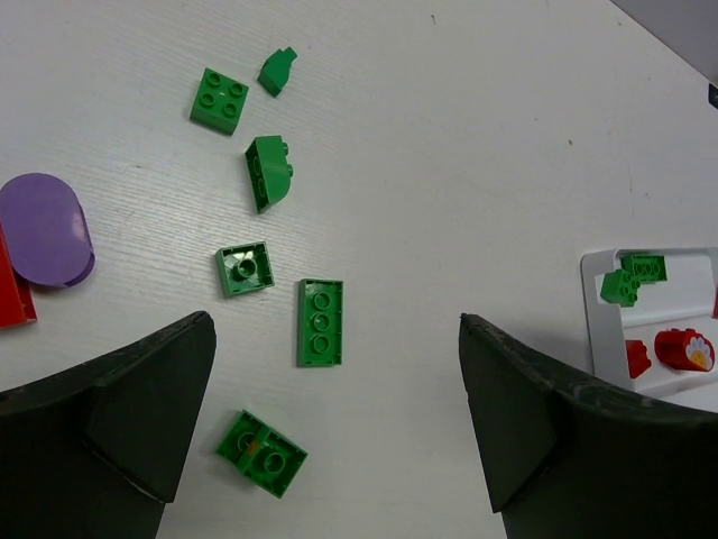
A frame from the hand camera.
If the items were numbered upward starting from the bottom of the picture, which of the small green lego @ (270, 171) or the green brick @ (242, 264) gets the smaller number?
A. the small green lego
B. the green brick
B

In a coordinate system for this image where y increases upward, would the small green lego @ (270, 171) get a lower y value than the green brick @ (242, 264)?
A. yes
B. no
B

